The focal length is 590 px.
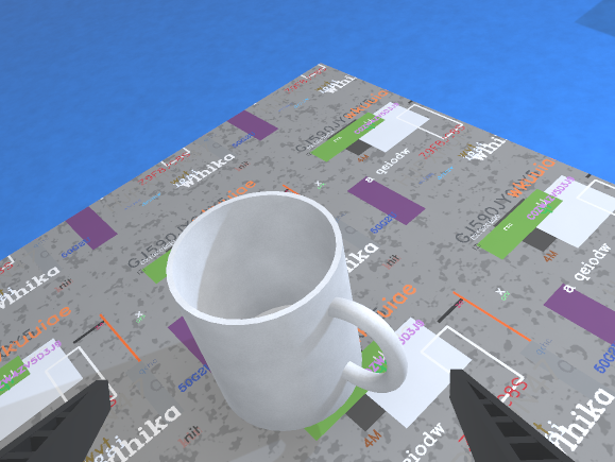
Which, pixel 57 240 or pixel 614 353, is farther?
pixel 57 240

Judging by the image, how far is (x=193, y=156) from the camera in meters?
0.523

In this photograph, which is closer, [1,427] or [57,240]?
[1,427]

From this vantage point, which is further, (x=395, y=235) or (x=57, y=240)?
(x=57, y=240)

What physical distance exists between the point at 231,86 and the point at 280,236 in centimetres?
220.7

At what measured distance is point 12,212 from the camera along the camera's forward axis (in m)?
2.073

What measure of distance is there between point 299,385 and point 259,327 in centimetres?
5.4

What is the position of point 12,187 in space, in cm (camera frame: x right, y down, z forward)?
(-108.1, -16.0, 218.1)

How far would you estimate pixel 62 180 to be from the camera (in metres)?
2.165

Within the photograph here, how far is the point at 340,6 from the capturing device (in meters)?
2.800

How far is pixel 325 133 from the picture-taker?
1.695 ft

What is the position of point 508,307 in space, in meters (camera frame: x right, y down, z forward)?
(0.122, 0.047, 0.362)

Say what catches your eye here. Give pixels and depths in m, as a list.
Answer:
- mug (268, 276): 0.364 m

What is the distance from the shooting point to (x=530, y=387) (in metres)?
0.324

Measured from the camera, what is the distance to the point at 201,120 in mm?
2297

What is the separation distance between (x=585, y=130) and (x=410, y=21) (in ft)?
3.324

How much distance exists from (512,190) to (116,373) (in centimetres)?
30.0

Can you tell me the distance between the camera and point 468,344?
34.8 centimetres
